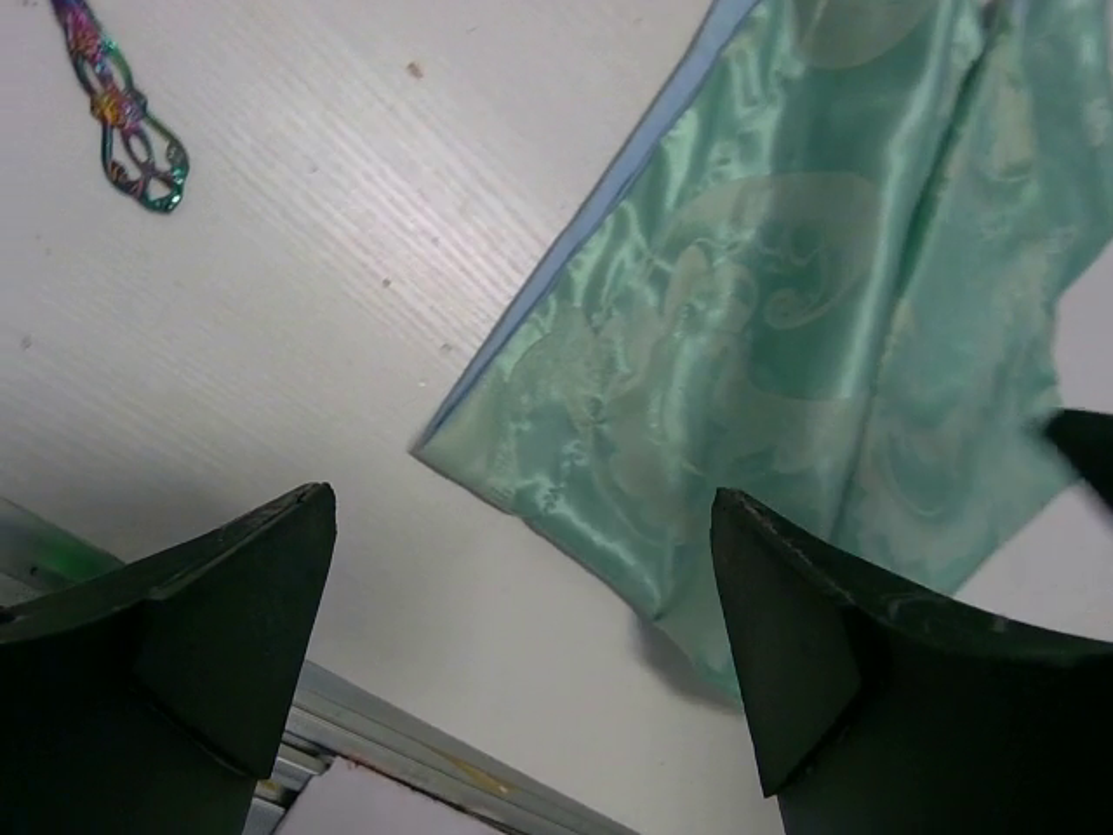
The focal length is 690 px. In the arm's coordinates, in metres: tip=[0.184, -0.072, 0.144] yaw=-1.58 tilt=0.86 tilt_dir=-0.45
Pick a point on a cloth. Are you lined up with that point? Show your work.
Cloth: at (802, 317)
Where the gripper would land if it went straight down: (379, 427)
Offset right in the picture ≈ 0.180 m
Offset up in the picture ≈ 0.044 m
Picture right, in the arm's axes = (cos(yaw), sin(yaw)) = (cos(-1.58), sin(-1.58)) = (-0.009, -1.000)
Picture up, in the arm's axes = (-sin(yaw), cos(yaw)) = (1.000, -0.009)
Move = offset right × picture right + offset up × picture up = 0.180 × (-0.009, -1.000) + 0.044 × (1.000, -0.009) = (0.042, -0.180) m
New position = tip + move = (0.184, -0.072) + (0.042, -0.180) = (0.226, -0.252) m
Distance to move = √(0.042² + (-0.180)²) = 0.185 m
Lined up (within 0.02 m)? 0.185 ≥ 0.02, so no
